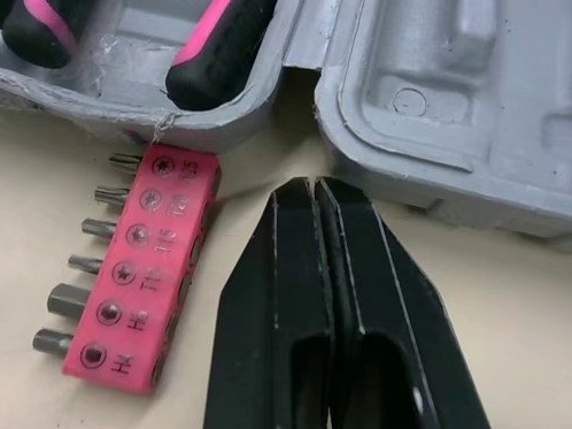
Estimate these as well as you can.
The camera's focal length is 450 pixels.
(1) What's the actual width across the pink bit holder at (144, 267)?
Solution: 17 mm.
